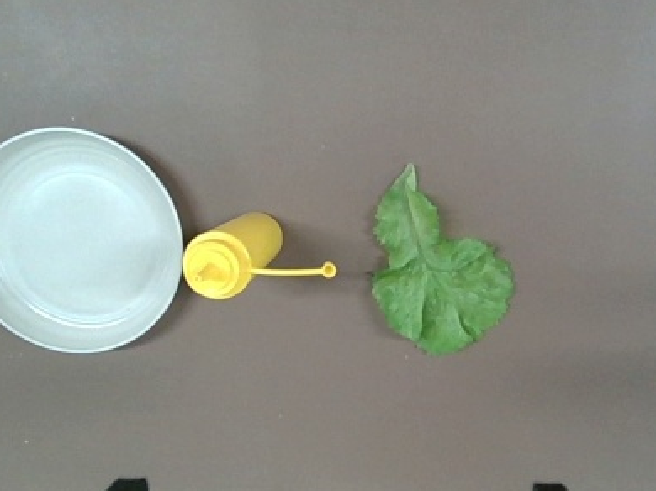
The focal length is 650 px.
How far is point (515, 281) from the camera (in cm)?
59.1
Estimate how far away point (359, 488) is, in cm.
63.1
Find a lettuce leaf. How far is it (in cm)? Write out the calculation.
Pixel: (436, 273)
Edges: (376, 219), (484, 332)
Apparent size = sqrt((484 - 376)**2 + (332 - 219)**2) = 156 px
Real size ~ 14.2 cm
Distance = focal length * real size / apparent size = 650 * 14.2 / 156 = 59.2 cm
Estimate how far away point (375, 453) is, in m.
0.62
